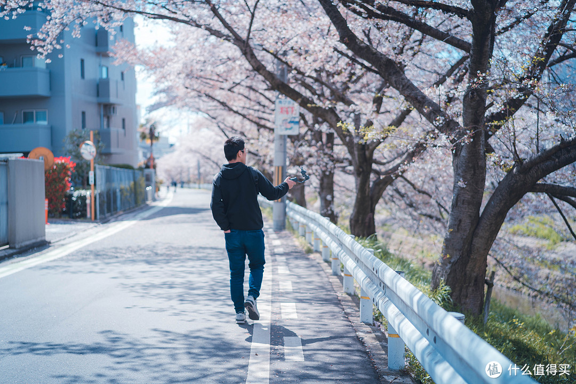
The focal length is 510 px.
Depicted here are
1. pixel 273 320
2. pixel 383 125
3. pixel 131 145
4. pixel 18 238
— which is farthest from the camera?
pixel 131 145

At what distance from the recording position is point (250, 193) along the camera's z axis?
510cm

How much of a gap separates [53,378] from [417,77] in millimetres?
11669

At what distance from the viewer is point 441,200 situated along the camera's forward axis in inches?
632

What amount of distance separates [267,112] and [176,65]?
4641mm

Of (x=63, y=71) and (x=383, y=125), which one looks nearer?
(x=383, y=125)

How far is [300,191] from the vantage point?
70.1 feet

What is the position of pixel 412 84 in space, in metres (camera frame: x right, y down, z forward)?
(1.64, -1.42, 6.75)

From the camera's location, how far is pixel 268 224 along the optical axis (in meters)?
16.2

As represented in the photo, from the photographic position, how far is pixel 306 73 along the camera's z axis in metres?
12.4

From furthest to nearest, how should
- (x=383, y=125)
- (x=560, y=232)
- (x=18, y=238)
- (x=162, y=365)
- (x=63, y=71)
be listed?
(x=63, y=71) > (x=560, y=232) > (x=383, y=125) > (x=18, y=238) > (x=162, y=365)

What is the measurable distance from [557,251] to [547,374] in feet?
61.0

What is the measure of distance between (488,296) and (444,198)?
9.06 m

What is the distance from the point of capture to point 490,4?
207 inches

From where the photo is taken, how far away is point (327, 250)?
8.88 meters

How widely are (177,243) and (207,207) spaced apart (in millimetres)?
16304

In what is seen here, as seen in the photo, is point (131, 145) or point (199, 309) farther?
point (131, 145)

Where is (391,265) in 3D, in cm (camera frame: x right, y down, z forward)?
(167, 120, 830)

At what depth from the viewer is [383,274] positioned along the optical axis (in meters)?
3.95

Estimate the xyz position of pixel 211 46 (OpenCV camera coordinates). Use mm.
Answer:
(-2712, -5149, 18156)

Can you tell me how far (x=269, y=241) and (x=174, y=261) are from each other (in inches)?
130

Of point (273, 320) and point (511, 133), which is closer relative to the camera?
point (273, 320)

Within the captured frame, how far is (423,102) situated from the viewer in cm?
657
